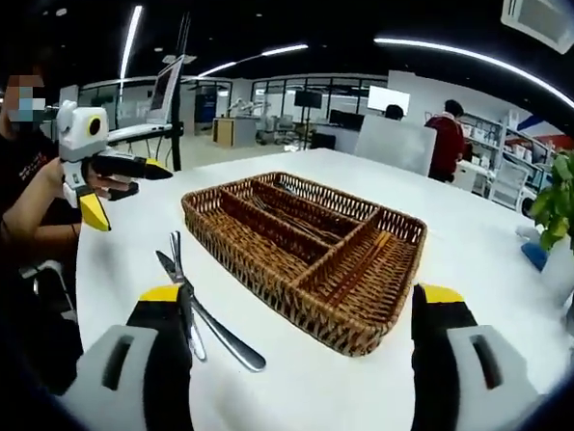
Question: Find the real distance, not the image one, between pixel (396, 126) and pixel (283, 113). [millimeters] Tell me briefly.
Answer: Roughly 4837 millimeters in a straight line.

Question: In terms of distance to the camera, which is greater: pixel (398, 165) or pixel (270, 242)? Tell me briefly.
Answer: pixel (398, 165)

Question: Depth of pixel (280, 363) from the viewer, in millimeters? Tell me briefly.
Answer: It's 148 millimeters away.

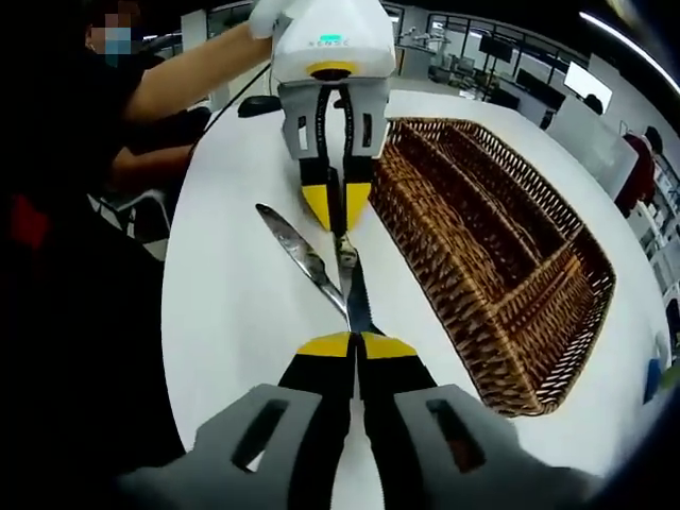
Question: Find the real distance, not the image one, between pixel (376, 235) and pixel (410, 291). [millimeters] Tell me briefly.
Answer: Roughly 63 millimeters in a straight line.

Question: In terms of distance to the camera, which is greater: pixel (447, 54) or pixel (279, 67)? Tell me briefly.
Answer: pixel (447, 54)

Question: Depth of pixel (376, 235) from the viewer, in millimeters? Tell me briefly.
Answer: It's 212 millimeters away.

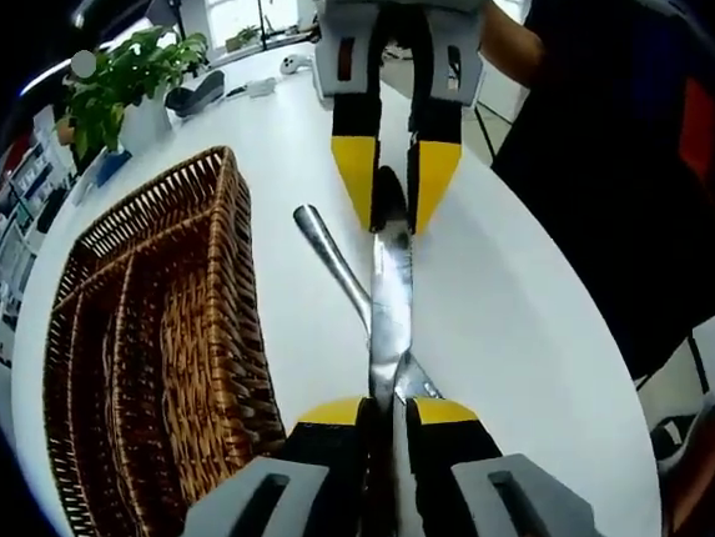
Question: Find the real distance, not the image one, between pixel (278, 221) and pixel (298, 254). [millimeters] Tell me briefly.
Answer: Roughly 42 millimeters in a straight line.

Question: In terms of distance to the camera, which is greater: pixel (374, 140) or pixel (296, 345)? Tell me briefly.
Answer: pixel (296, 345)

Question: Depth of pixel (278, 221) from the viewer, in millimeters? Tell me briefly.
Answer: It's 207 millimeters away.

